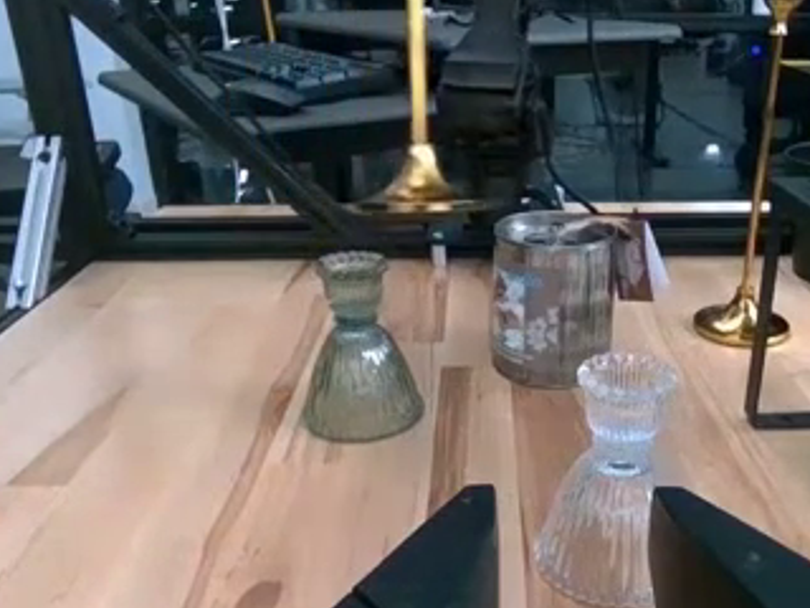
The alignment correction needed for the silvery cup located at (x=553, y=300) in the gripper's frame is 1.6 centimeters right and 7.2 centimeters down.
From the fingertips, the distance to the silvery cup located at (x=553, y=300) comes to 38.2 centimeters.
